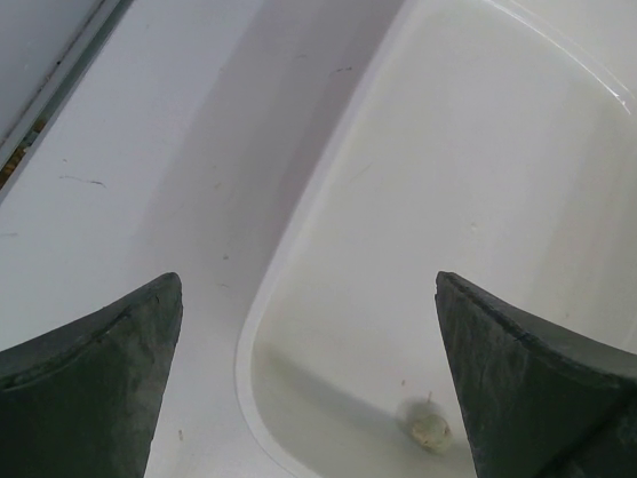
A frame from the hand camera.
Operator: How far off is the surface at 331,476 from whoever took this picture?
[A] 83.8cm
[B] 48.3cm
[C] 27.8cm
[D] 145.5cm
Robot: [C]
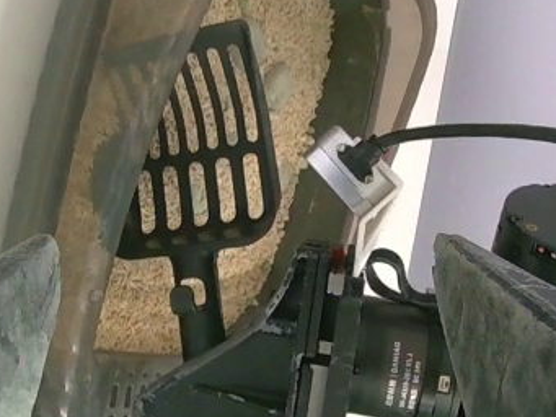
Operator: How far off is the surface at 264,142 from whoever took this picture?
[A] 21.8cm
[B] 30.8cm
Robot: [B]
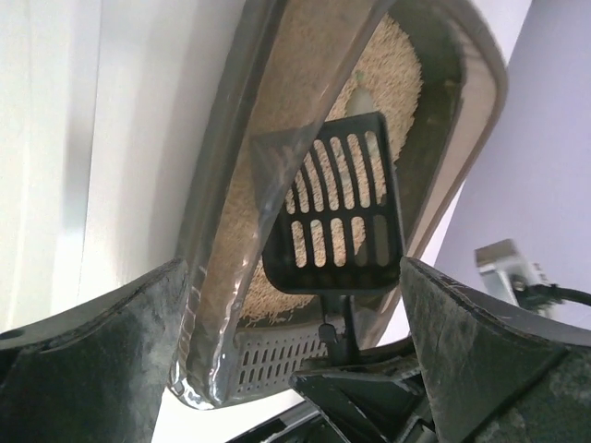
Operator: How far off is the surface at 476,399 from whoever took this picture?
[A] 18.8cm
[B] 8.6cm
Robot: [B]
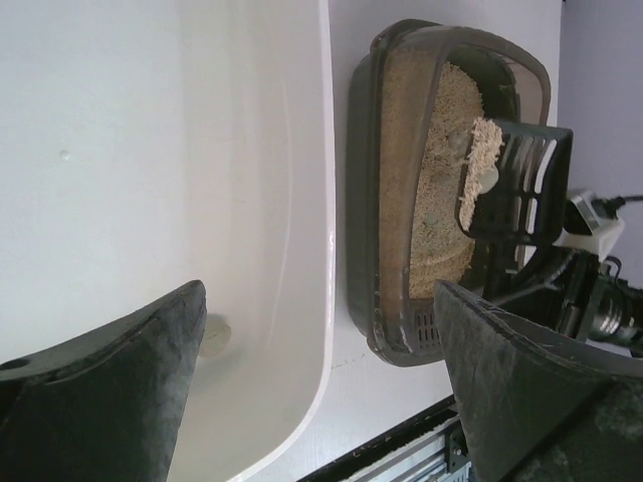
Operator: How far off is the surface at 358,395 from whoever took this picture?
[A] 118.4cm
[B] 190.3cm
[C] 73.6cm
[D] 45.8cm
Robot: [D]
